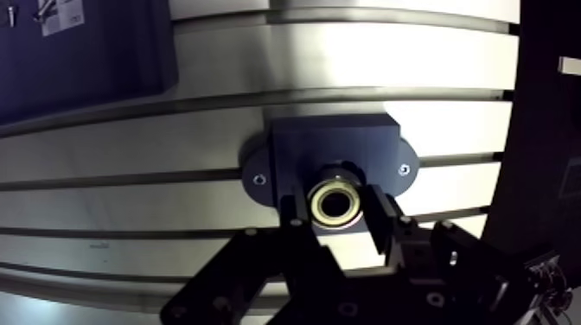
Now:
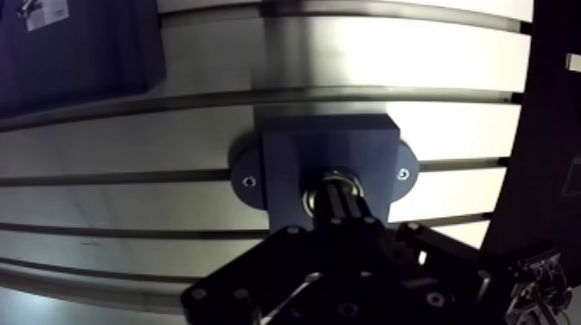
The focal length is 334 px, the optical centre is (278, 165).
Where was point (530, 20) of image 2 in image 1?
[518, 22]
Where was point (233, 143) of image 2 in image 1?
[243, 143]
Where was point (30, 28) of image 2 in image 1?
[45, 34]
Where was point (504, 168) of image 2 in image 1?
[498, 163]
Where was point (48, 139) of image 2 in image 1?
[60, 142]
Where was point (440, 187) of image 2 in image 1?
[438, 182]
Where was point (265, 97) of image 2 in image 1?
[273, 99]
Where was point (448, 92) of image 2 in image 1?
[443, 91]
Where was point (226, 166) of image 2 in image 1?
[236, 165]
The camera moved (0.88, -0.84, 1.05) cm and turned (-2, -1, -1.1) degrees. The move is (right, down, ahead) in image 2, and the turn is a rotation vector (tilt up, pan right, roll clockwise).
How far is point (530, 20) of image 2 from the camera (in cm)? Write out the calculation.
In image 1: (518, 22)
Lens distortion: too large to triangulate
Depth ≈ 15.6 cm
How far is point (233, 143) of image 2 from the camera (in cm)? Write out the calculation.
In image 1: (243, 143)
Lens distortion: small
Corrected for the turn = (243, 143) rotated by (2, 1, 1.1) degrees = (249, 131)
Parallax in x = 249 − 233 = 16 px
Pixels from centre = 249 − 278 = -29 px
Depth = (focal length × move right − pixels from centre × move ahead) / parallax = (334 × 0.88 − (-29) × 1.05) / 16 = (293.92 − (-30.45)) / 16 = 324.37 / 16 = 20.3 cm
